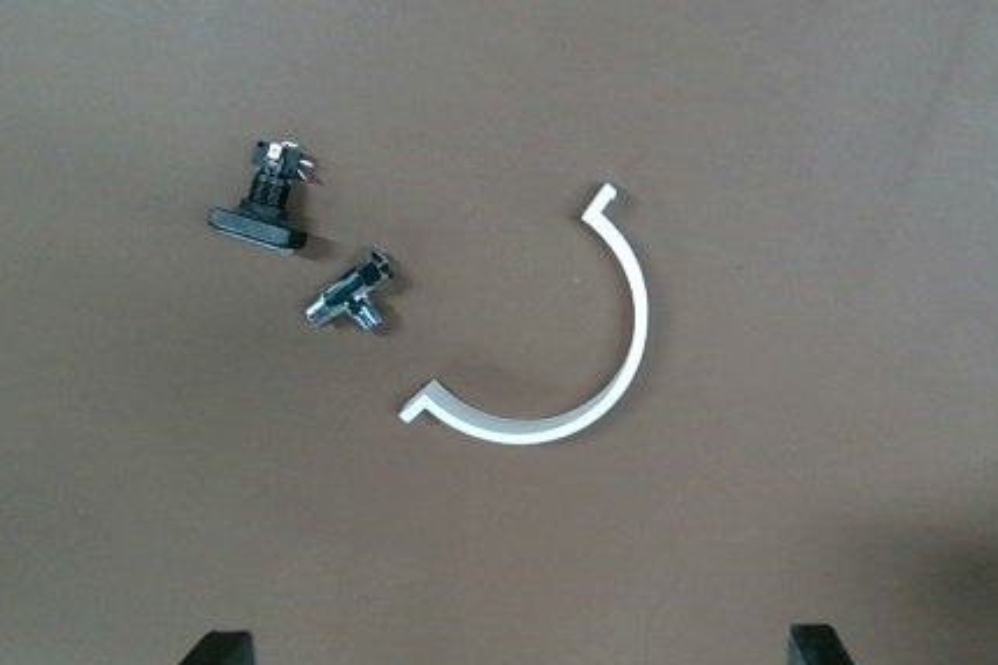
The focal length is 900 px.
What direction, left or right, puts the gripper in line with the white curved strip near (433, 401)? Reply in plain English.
From the hand's current position, the white curved strip near (433, 401) is to the left.
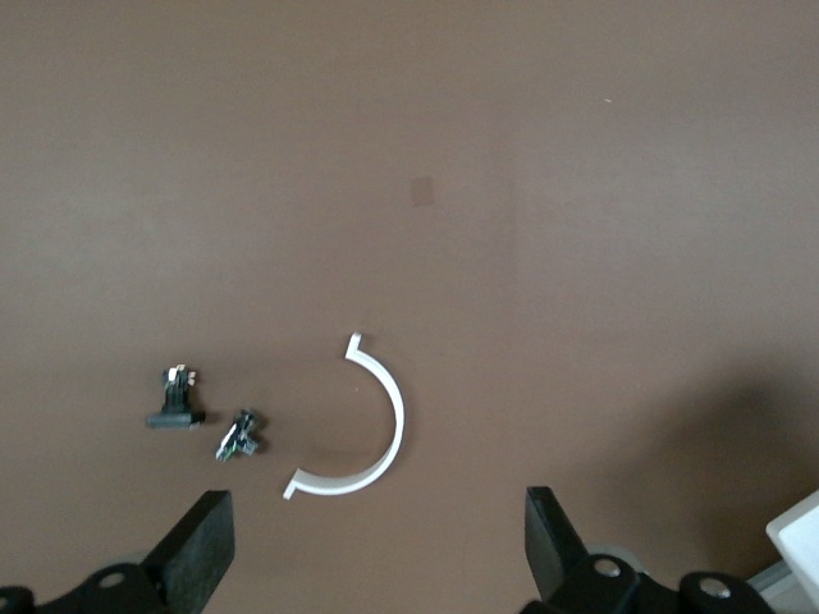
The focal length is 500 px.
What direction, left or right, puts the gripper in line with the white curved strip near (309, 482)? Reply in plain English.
From the hand's current position, the white curved strip near (309, 482) is to the left.
